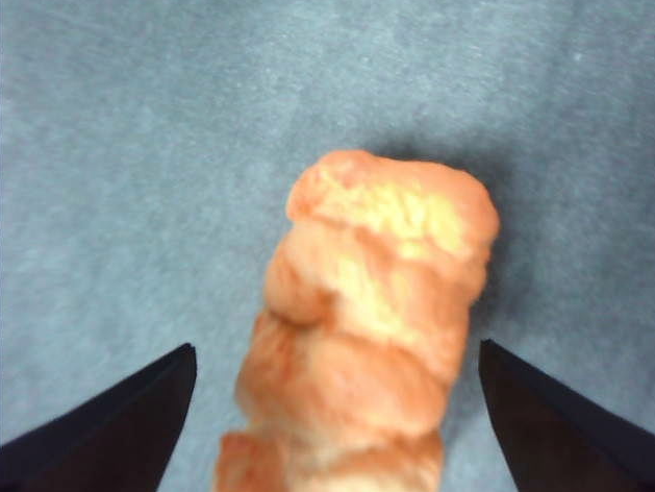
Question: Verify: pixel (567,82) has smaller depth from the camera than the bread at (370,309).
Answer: Nope

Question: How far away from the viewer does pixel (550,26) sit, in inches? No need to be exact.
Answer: Close to 6 inches.

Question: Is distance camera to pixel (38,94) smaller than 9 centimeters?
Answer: Nope

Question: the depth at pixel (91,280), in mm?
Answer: The camera is 171 millimeters from pixel (91,280).

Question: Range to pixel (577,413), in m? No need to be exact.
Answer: Around 0.08 meters.

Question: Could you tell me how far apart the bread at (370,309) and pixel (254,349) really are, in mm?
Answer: My estimate is 36 millimeters.

